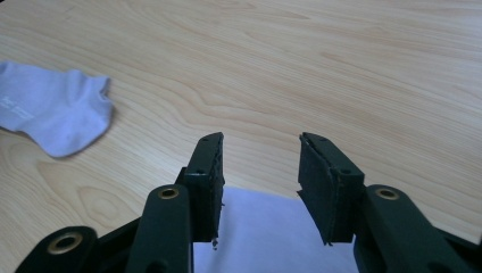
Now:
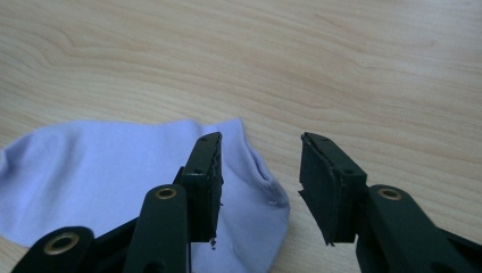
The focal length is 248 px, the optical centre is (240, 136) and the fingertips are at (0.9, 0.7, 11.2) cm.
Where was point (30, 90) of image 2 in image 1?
[171, 148]
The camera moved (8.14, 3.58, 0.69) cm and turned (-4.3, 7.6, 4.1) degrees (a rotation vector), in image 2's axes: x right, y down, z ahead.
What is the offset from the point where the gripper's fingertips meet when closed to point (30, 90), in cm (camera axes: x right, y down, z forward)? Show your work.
In image 1: (171, 148)
Lens distortion: small
With the camera's turn undone = (171, 148) rotated by (4.3, -7.6, -4.1) degrees = (135, 136)
Shift in x = 135 - 30 = 105 px
Pixels from centre = 135 - 240 = -105 px
Depth = (focal length * move right - pixels from centre * move ahead) / shift = (248 * 8.14 - (-105) * 0.69) / 105 = (2018.72 - (-72.45)) / 105 = 2091.17 / 105 = 19.9 cm
Right of the camera ~ -17.1 cm
Down from the camera ~ -3.7 cm
Offset = (right, down, depth) - fingertips = (-17.1, -3.7, 19.9) - (0.9, 0.7, 11.2) = (-18.0, -4.4, 8.7) cm
Between the fingers? no
